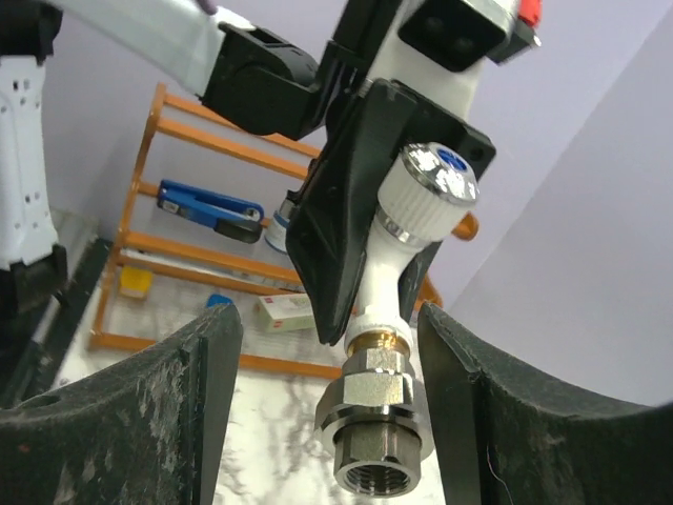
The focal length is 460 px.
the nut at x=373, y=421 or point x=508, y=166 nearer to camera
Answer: It looks like the nut at x=373, y=421 is nearer.
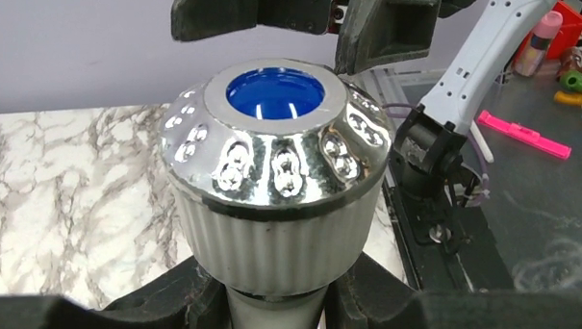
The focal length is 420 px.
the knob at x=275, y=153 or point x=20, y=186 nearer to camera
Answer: It looks like the knob at x=275, y=153 is nearer.
